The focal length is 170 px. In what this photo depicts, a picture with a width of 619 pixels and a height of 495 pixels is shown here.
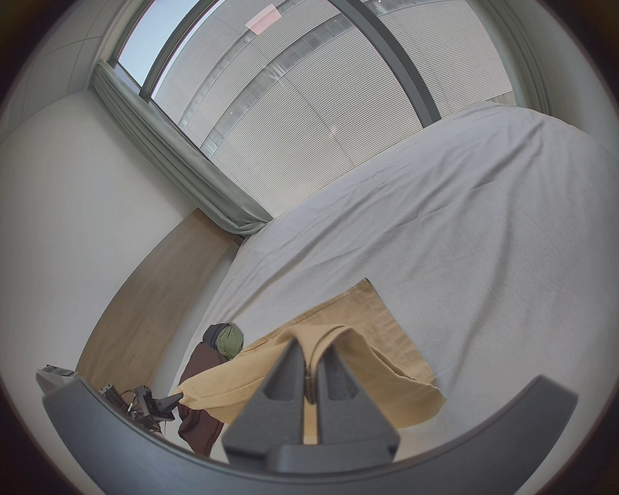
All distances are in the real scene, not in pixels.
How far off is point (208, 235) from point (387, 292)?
1.27 m

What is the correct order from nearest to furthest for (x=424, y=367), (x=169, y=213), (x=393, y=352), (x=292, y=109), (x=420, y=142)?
1. (x=424, y=367)
2. (x=393, y=352)
3. (x=420, y=142)
4. (x=292, y=109)
5. (x=169, y=213)

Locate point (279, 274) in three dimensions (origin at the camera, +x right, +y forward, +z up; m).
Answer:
(-0.105, 0.592, -0.093)

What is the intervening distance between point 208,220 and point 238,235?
0.972 feet

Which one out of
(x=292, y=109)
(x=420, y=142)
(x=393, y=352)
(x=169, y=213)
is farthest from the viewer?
(x=169, y=213)

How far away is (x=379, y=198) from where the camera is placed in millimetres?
517

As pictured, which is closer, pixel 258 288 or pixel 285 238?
pixel 258 288

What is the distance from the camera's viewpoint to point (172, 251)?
89.9cm

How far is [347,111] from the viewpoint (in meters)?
0.81

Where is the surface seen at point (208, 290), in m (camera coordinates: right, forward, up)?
(-0.698, 1.032, -0.296)

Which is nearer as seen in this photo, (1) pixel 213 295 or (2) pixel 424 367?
(2) pixel 424 367

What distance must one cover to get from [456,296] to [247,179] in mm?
1323

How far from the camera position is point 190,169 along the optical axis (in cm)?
97.2

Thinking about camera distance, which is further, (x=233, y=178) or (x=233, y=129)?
(x=233, y=178)

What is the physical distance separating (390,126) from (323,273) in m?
1.01

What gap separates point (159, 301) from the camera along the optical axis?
721 mm

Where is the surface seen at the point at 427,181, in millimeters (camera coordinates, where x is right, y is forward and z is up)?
(347, 406, 193)

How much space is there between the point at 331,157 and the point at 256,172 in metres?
0.54

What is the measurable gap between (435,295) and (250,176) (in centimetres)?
127.4

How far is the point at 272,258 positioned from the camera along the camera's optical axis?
29.05 inches

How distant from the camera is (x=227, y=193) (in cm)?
110.4

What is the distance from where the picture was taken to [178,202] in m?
1.08

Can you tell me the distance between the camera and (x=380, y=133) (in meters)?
0.87
